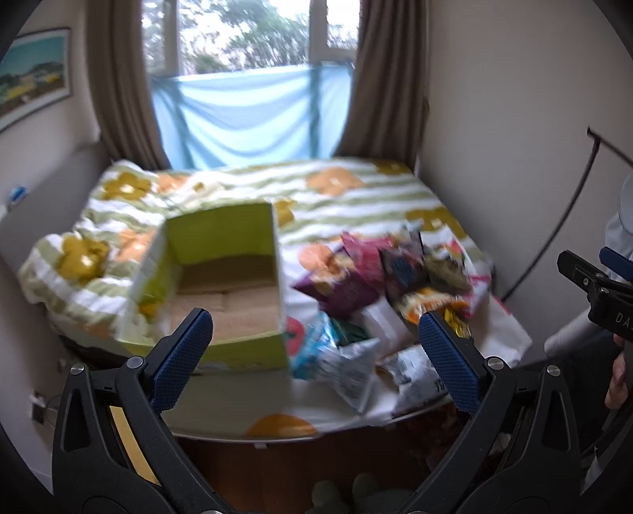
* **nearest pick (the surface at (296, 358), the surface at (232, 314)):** the surface at (296, 358)
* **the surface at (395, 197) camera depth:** 113.9 cm
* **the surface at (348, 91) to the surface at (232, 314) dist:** 148.0 cm
